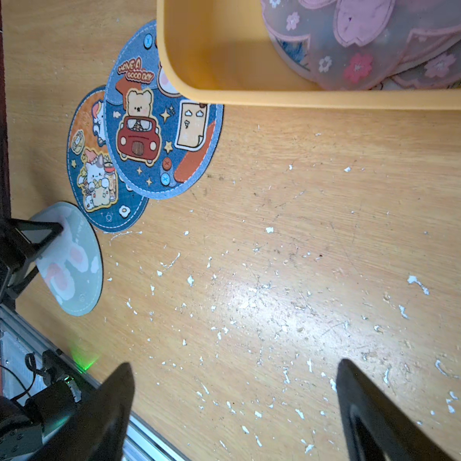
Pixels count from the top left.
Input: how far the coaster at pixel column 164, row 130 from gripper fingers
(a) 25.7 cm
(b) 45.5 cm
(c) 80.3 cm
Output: (a)
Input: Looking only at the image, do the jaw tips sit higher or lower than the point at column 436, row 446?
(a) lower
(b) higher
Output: (b)
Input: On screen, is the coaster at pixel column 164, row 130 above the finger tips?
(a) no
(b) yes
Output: (b)
